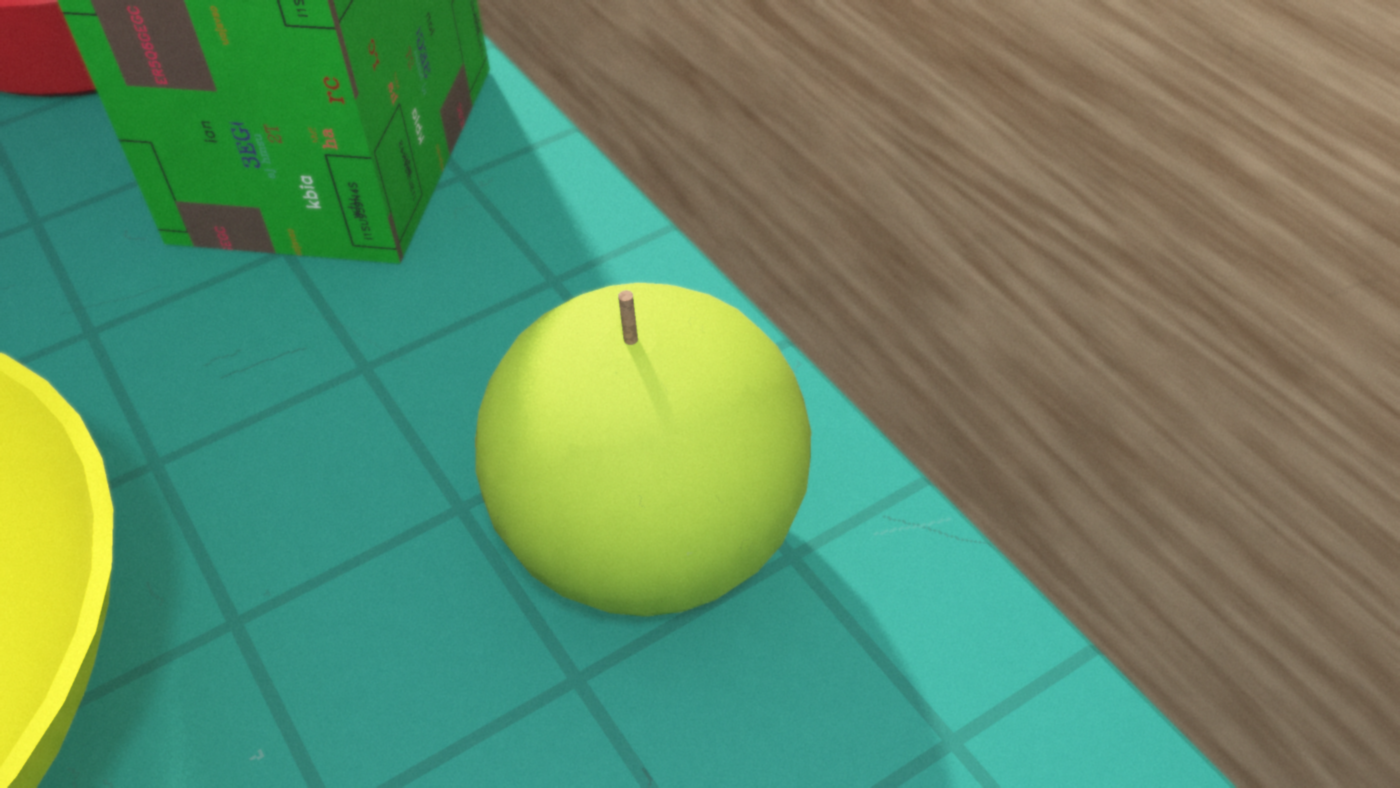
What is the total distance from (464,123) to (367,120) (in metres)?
0.064

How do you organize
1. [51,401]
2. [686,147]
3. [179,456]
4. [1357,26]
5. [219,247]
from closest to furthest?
1. [51,401]
2. [179,456]
3. [219,247]
4. [1357,26]
5. [686,147]

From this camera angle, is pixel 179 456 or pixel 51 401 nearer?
pixel 51 401

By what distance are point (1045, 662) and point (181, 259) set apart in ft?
0.725

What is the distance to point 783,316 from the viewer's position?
89.9 centimetres

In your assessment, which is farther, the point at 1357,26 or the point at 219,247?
the point at 1357,26

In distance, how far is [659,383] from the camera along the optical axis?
0.748 feet

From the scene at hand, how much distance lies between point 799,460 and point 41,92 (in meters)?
0.258

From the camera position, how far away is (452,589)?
10.59 inches

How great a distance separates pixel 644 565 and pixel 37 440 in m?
0.115

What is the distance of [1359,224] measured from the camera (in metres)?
0.471

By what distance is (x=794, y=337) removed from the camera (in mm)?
899

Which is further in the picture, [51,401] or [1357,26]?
[1357,26]

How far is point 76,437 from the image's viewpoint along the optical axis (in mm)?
241

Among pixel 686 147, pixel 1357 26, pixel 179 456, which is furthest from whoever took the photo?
pixel 686 147

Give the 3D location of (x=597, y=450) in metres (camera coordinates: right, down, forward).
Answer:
(-0.016, 0.009, 0.225)

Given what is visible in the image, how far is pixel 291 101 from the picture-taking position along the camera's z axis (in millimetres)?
301

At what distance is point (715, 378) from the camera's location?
0.231m

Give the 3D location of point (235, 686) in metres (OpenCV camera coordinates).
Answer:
(-0.085, 0.054, 0.257)

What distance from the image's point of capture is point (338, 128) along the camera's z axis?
304mm

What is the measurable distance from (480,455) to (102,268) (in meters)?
0.148

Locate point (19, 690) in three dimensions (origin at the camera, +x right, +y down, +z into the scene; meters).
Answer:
(-0.121, 0.053, 0.250)

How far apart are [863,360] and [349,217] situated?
1.762 feet
